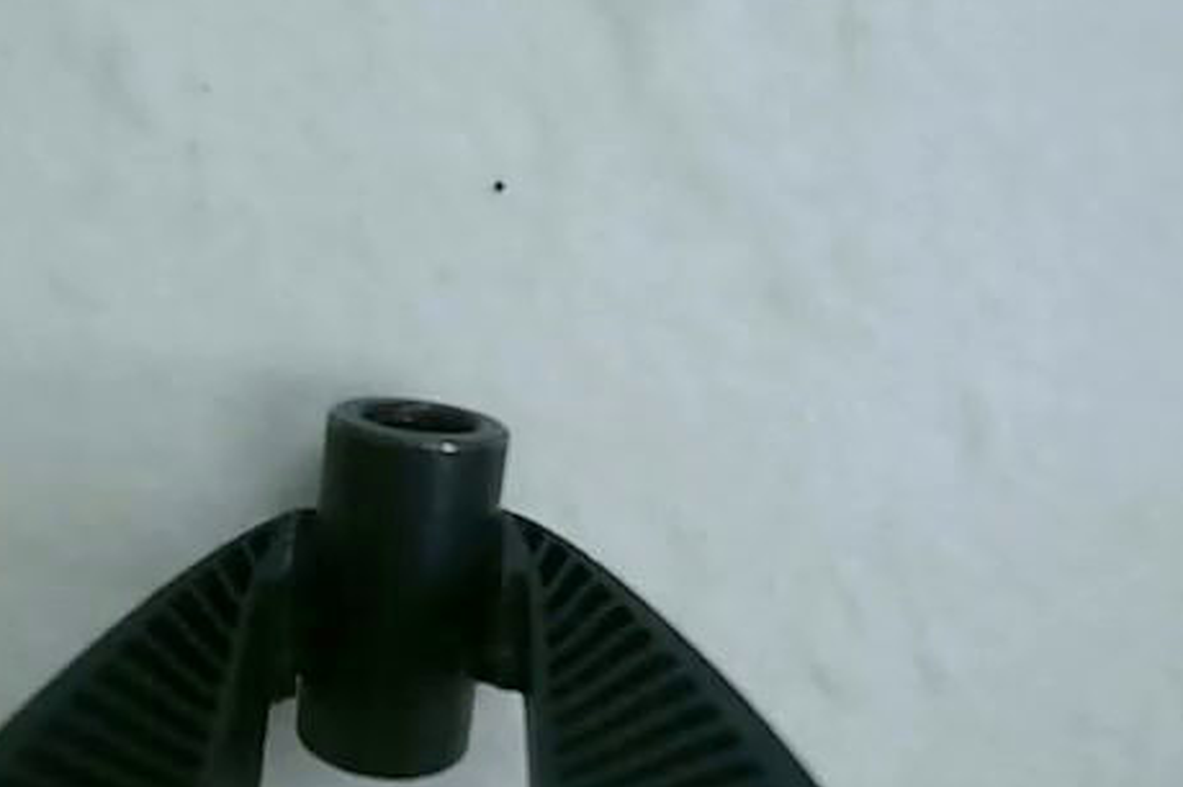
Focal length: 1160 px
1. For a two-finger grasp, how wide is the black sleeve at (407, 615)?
18 mm
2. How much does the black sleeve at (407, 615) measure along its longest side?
39 mm
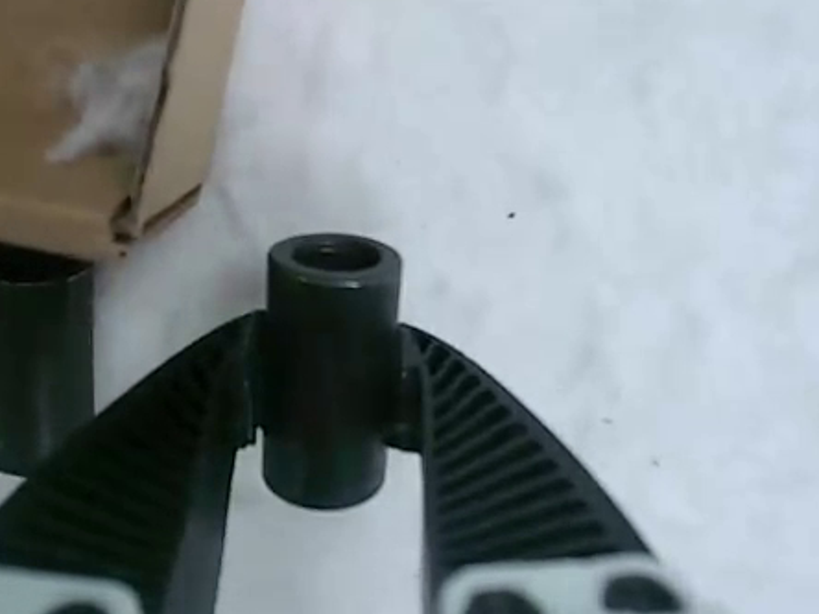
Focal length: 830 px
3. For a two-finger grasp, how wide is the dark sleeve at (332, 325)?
19 mm
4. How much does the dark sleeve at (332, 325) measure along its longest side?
39 mm
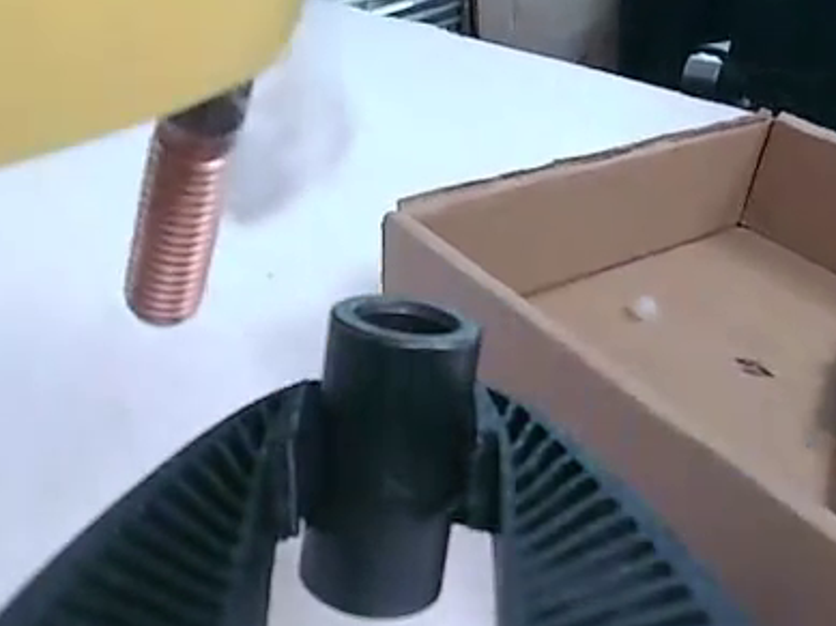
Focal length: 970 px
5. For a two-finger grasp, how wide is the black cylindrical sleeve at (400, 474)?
18 mm
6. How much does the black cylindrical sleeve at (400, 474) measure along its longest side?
40 mm
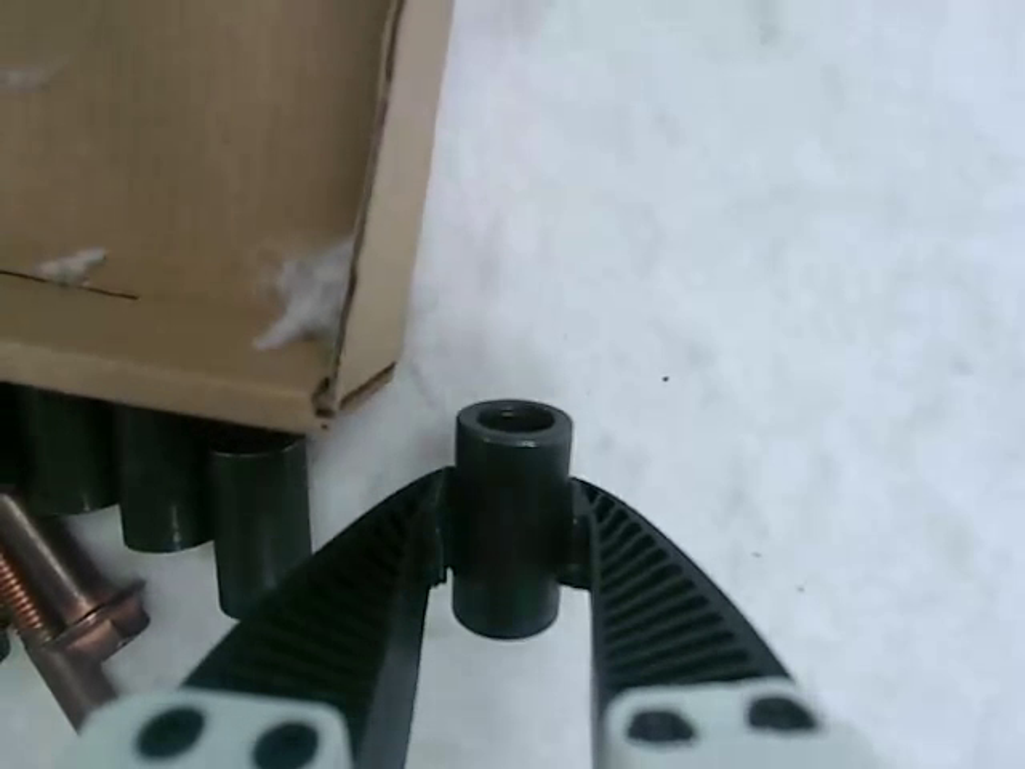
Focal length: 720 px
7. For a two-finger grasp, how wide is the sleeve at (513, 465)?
21 mm
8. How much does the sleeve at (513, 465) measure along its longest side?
39 mm
